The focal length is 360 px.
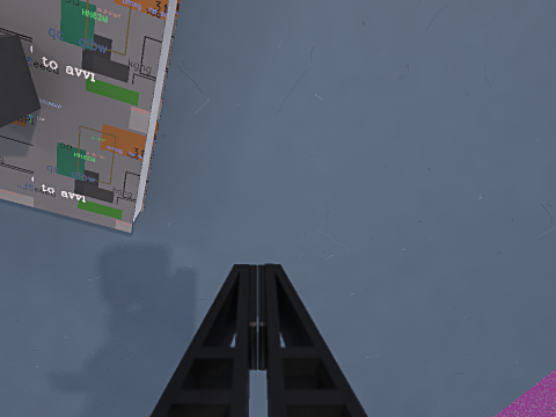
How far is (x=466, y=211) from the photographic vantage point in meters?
0.251

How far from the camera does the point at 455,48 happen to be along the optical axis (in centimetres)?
19.8

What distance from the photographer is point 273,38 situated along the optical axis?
19.1 cm

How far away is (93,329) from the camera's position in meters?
0.301

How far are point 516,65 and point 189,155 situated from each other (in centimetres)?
19.2

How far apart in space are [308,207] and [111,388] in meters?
0.279

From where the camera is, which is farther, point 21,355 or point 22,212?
point 21,355

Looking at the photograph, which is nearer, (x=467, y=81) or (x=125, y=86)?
(x=125, y=86)

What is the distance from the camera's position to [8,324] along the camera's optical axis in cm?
29.6

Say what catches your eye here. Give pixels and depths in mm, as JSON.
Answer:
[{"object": "book", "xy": [77, 99], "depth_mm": 176}]

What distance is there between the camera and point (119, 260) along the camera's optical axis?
26.3 cm

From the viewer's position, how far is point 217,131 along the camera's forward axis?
21.6cm

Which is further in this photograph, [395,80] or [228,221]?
[228,221]

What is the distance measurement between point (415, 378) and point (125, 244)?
0.287 metres

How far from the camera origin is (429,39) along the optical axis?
0.196 m

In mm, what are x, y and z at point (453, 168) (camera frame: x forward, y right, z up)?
(235, 110, 25)

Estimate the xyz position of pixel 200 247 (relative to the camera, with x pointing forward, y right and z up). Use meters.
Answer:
(0.260, -0.058, -0.029)

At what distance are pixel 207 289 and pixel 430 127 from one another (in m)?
0.194
